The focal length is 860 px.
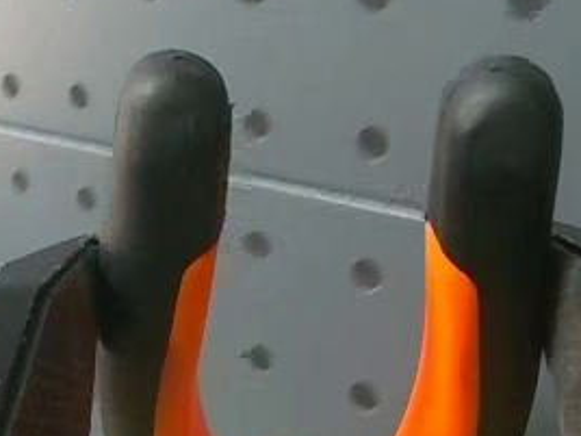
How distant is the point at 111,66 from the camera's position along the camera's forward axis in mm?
179

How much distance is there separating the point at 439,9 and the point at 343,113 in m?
0.03

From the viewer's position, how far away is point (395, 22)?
13.8cm

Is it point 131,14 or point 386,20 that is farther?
point 131,14

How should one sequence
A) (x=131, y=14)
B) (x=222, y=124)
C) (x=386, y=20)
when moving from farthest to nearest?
(x=131, y=14)
(x=386, y=20)
(x=222, y=124)

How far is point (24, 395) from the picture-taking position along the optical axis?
0.227ft

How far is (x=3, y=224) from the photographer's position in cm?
21.8

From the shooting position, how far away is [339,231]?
0.514 ft

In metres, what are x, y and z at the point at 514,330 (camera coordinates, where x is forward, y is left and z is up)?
(0.090, -0.023, -0.012)

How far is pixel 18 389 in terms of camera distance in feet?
0.23

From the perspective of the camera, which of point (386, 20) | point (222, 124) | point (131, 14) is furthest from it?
point (131, 14)

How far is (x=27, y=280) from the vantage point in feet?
0.27

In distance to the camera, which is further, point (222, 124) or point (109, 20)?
point (109, 20)

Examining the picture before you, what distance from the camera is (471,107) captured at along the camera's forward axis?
3.28 inches

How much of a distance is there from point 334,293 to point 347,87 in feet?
0.13

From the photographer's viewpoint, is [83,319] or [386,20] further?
[386,20]

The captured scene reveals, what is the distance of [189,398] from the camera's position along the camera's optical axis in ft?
0.32

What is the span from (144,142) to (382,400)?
9.4 centimetres

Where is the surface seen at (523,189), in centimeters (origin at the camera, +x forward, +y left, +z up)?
(8.4, -2.2, 0.3)

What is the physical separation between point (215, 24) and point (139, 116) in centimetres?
8.0

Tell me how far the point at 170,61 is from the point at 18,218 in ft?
0.46

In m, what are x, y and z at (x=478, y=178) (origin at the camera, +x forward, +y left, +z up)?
(0.084, -0.018, 0.004)

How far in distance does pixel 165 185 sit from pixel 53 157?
123mm
